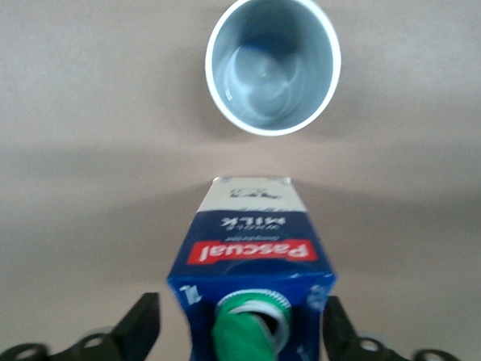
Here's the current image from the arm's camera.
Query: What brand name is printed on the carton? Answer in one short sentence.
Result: The carton has the name Pascual printed on it.
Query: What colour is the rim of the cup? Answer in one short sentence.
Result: The rim of the cup is white.
Query: Compute the displacement from the fingertips to the milk seen at (x=252, y=266) in the end-effector frame.
Result: Right 0.007 m, up 0.035 m, back 0.028 m
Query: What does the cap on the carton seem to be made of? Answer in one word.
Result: Plastic
Query: Is the green cap seen at (x=246, y=336) at a distance of less than 0.03 m from the tips of the gripper fingers? Reply YES or NO.
Result: NO
